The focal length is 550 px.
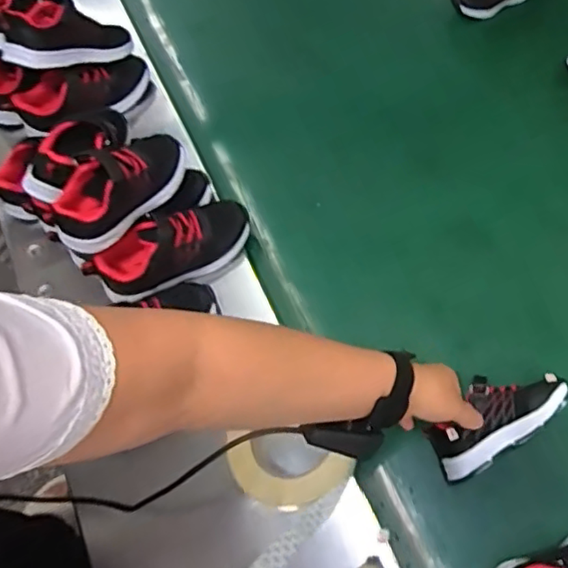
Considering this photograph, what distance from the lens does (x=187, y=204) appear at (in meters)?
0.692

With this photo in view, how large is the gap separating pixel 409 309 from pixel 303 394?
0.292 metres

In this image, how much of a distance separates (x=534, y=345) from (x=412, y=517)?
22.3cm

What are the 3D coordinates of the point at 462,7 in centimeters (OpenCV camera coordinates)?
(29.0, -45.8, 81.1)

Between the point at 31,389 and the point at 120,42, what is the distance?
66.1 cm

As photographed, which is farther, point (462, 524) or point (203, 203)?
point (203, 203)

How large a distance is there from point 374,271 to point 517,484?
28.9 cm

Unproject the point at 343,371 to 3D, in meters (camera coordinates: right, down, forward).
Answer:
(0.049, 0.062, 0.427)

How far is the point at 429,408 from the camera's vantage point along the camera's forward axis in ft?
1.611

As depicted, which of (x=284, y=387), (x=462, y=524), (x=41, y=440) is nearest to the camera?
(x=41, y=440)

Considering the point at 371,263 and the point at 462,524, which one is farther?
the point at 371,263

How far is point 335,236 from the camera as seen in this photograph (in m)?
0.741

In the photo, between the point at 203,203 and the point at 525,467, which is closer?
the point at 525,467

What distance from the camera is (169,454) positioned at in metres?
0.651

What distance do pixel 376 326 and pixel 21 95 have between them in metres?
0.548

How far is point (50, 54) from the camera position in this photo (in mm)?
733

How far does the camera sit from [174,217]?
675 mm

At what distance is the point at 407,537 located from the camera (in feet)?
1.926

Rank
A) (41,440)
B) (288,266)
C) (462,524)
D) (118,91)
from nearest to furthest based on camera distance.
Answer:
(41,440) < (462,524) < (288,266) < (118,91)

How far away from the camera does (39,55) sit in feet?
2.391

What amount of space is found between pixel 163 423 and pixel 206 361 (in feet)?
0.130

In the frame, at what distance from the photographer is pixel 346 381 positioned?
0.432 m

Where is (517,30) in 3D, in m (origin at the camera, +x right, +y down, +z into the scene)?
(0.396, -0.433, 0.825)
